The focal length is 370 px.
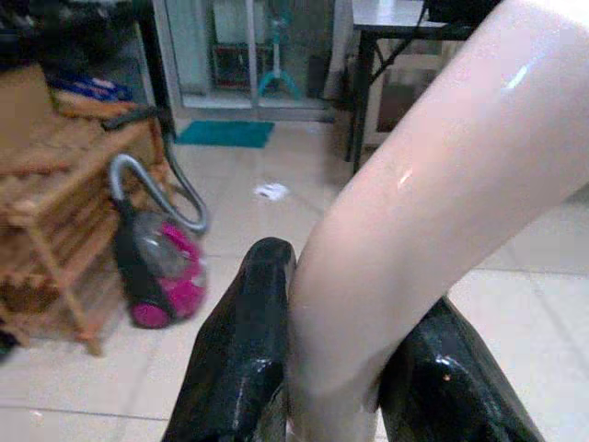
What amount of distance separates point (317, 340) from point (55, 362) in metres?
1.086

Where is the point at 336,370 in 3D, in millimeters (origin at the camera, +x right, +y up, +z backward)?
(8, -27, -66)

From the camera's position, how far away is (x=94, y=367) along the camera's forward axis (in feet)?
2.971

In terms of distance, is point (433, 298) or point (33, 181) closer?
point (433, 298)

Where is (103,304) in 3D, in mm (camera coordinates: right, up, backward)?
(-496, -231, -981)

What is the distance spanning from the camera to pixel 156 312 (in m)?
0.938

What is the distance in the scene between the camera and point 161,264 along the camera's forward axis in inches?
35.76

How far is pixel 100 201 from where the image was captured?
0.971m

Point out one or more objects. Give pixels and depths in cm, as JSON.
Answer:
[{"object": "dustpan handle", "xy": [413, 211], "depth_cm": 5.7}]

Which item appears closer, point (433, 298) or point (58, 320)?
point (433, 298)

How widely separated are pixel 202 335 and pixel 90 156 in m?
0.949

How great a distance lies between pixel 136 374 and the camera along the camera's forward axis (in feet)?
2.930

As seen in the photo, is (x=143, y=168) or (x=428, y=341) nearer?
(x=428, y=341)

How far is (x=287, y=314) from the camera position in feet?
0.207

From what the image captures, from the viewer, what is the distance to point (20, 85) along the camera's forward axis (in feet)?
3.189

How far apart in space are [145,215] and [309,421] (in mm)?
946

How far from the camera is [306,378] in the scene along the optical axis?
68mm

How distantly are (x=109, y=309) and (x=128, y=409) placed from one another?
263 mm
